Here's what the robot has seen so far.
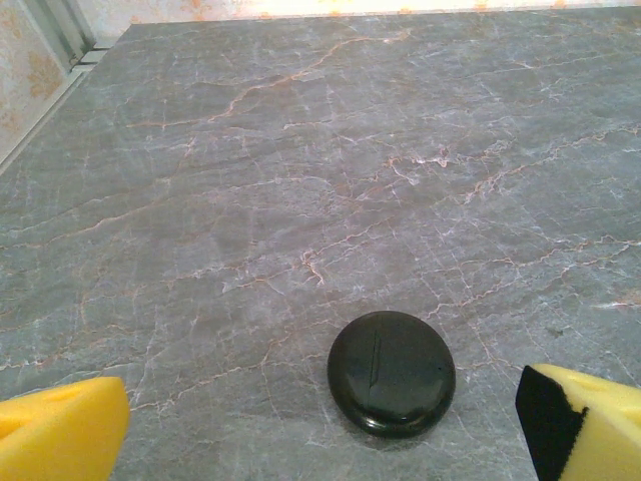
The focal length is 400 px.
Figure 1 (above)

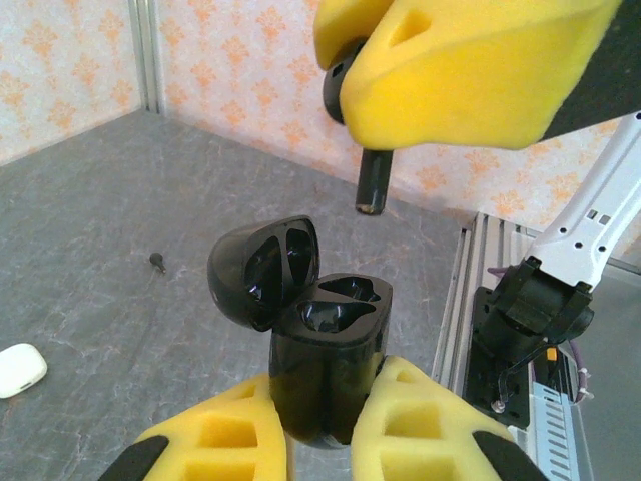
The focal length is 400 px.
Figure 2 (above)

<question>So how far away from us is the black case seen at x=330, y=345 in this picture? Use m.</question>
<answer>0.068 m</answer>
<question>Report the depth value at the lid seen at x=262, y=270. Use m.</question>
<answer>0.079 m</answer>
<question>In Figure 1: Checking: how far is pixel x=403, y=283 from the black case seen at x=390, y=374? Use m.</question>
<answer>0.056 m</answer>
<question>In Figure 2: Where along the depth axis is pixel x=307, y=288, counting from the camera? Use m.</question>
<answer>0.094 m</answer>
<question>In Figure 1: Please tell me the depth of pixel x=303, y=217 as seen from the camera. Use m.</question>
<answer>0.224 m</answer>
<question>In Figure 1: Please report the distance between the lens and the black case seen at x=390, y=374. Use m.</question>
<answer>0.147 m</answer>
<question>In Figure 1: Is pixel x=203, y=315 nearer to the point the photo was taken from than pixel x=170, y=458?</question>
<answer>no</answer>
